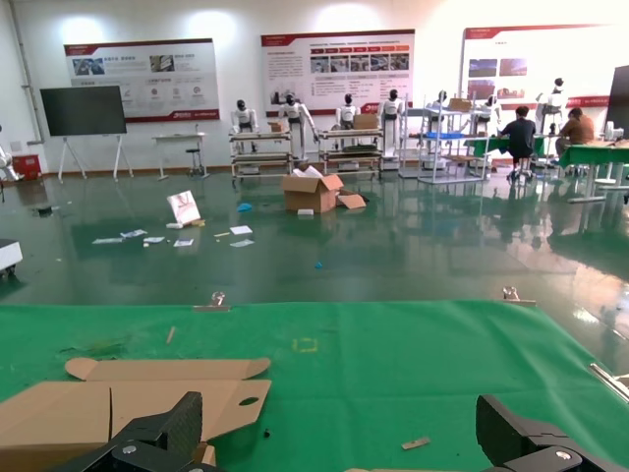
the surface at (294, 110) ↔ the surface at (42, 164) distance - 4.76 metres
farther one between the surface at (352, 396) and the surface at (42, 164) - the surface at (42, 164)
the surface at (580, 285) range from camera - 2.95 metres
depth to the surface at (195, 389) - 0.51 metres
